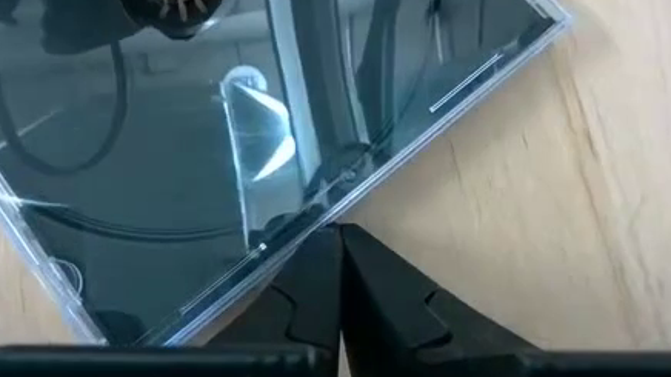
How far is pixel column 423, row 248 from me, looking through this camera? (Unit: centimeters) Answer: 9.6
Estimate how far from the lens pixel column 76, row 199 is. (Unit: centimeters) Answer: 9.7
Can you estimate how far pixel column 410, row 150 is from pixel column 76, row 199? (Unit: centimeters) Answer: 6.8
From this vantage point, how far off is pixel column 405, row 297? (Unit: centimeters) Answer: 7.3
Tell me how far it is between pixel column 423, row 248 and pixel column 45, row 317. (Unit: centimeters) Answer: 7.3
Between pixel column 405, row 297 and pixel column 457, row 226, how far is it? (Unit: centimeters) Answer: 2.8
